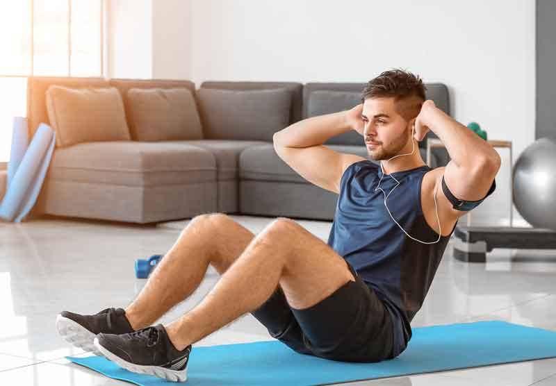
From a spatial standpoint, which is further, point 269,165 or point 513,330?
point 269,165

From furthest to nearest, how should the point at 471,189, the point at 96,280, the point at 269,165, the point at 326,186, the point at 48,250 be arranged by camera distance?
the point at 269,165
the point at 48,250
the point at 96,280
the point at 326,186
the point at 471,189

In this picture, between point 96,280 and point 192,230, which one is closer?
point 192,230

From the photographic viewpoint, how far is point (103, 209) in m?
6.31

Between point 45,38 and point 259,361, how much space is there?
17.9 ft

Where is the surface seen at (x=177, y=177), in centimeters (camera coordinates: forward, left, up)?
(637, 65, 10)

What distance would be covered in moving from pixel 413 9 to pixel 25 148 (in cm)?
292

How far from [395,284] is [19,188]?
4264 mm

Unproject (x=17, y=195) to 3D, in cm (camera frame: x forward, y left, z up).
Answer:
(642, 170, -2)

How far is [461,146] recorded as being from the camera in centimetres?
253

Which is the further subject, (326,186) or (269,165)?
(269,165)

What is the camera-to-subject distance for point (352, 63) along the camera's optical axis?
295 inches

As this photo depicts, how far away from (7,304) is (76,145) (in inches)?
114

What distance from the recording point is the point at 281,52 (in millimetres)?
7812

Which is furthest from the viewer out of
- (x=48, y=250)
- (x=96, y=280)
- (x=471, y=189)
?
(x=48, y=250)

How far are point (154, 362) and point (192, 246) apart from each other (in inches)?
14.0

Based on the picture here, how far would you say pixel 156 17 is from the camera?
7934 millimetres

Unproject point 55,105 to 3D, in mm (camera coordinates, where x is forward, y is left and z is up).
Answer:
(6508, 1470, 575)

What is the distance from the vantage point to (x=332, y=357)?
2742mm

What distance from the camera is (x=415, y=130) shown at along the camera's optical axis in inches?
105

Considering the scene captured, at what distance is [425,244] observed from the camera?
2654 mm

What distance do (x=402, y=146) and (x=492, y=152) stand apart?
10.9 inches

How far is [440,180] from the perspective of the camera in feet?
8.58
